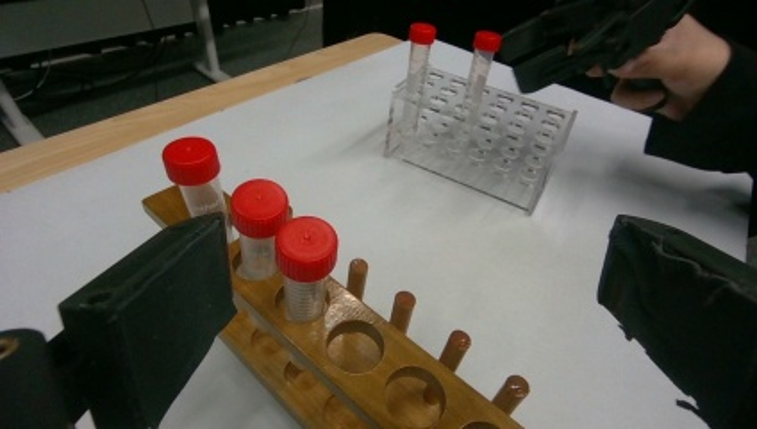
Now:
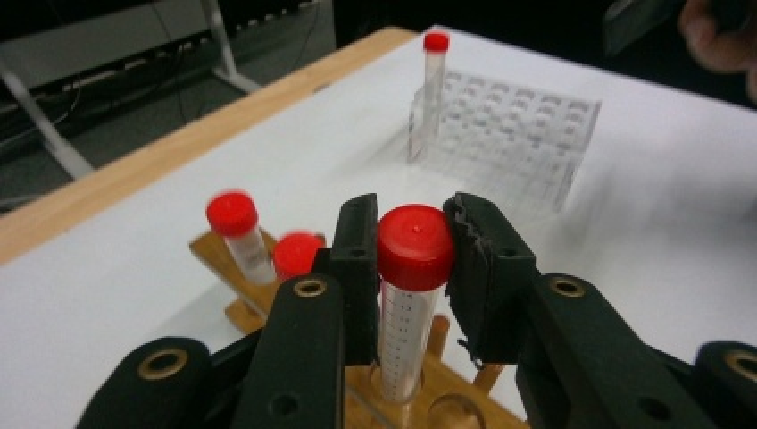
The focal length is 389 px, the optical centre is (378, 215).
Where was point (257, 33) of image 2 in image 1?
[244, 33]
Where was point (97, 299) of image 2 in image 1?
[33, 264]
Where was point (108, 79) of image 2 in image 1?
[81, 61]
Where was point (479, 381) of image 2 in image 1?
[444, 357]
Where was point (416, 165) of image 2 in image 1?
[394, 158]
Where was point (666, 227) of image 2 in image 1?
hidden
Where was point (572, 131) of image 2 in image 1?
[549, 133]
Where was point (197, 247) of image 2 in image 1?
[150, 203]
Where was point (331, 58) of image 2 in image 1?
[316, 53]
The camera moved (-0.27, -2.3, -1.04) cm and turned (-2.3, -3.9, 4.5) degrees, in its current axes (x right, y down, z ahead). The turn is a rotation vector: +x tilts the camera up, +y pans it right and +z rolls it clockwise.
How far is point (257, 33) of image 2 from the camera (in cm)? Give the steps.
In image 1: (244, 33)
Lens distortion: small
Without the rotation = (244, 33) rotated by (2.3, 3.9, -4.5) degrees = (256, 28)
Shift in y = 28 - 33 = -5 px, too small to triangulate
Depth by eye ≈ 225.0 cm
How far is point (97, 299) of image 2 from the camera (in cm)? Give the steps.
In image 1: (33, 264)
Lens distortion: small
Without the rotation = (33, 264) rotated by (2.3, 3.9, -4.5) degrees = (83, 270)
Shift in y = 270 - 299 = -29 px
Pixels from centre = 270 - 215 = 55 px
Depth = (focal length * move down - pixels from centre * move ahead) / shift = (389 * (-2.3) - 55 * (-1.04)) / (-29) = (-894.7 - (-57.2)) / (-29) = -837.5 / (-29) = 28.9 cm
